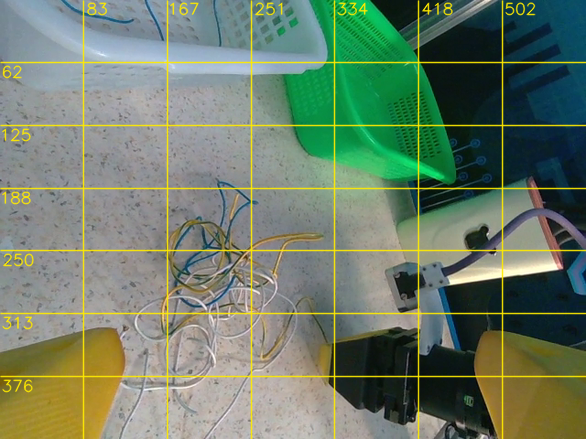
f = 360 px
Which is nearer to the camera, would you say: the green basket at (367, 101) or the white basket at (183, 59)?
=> The white basket
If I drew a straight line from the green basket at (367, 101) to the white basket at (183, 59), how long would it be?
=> Roughly 518 mm
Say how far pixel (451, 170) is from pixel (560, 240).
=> Roughly 193 mm
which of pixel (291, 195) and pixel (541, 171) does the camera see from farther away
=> Pixel (541, 171)
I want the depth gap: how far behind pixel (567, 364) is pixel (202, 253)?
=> Roughly 217 mm
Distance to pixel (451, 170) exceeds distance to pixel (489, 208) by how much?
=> Roughly 112 mm
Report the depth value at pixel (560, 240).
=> Roughly 532 mm
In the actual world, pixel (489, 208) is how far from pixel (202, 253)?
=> Roughly 416 mm
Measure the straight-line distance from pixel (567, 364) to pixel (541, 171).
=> Roughly 681 mm
